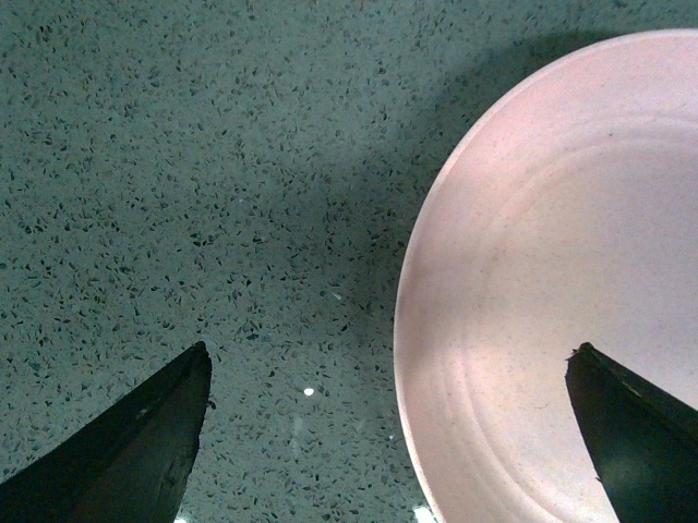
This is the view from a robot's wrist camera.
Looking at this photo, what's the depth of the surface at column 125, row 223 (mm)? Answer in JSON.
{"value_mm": 165}

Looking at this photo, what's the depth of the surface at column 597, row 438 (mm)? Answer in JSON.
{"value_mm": 91}

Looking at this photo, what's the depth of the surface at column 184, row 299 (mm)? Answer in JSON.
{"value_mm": 164}

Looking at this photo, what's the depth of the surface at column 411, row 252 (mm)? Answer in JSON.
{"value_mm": 139}

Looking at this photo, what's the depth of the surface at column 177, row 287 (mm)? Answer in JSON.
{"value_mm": 164}

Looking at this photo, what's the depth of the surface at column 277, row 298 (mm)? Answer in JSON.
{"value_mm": 165}

